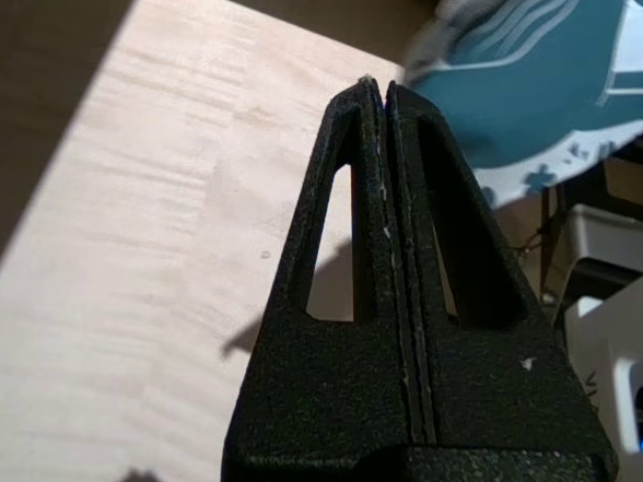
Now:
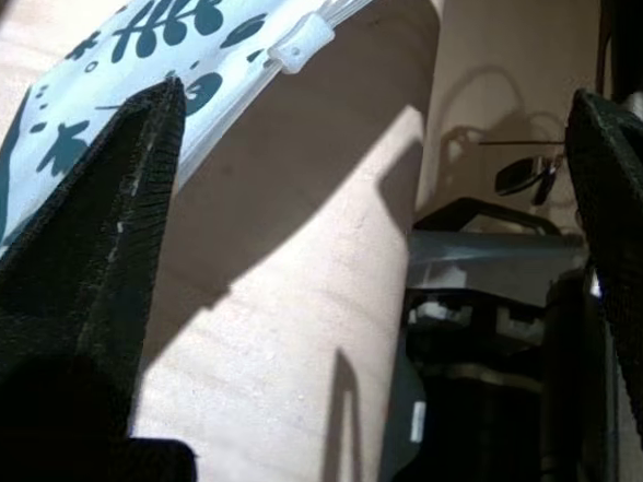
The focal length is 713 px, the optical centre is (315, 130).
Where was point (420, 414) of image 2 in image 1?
out of view
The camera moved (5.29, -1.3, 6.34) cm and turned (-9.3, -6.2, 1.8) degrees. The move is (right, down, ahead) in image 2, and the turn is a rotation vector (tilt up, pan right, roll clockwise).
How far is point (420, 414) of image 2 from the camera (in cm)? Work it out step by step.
In image 1: out of view, so can't triangulate
Depth by eye ≈ 78.8 cm
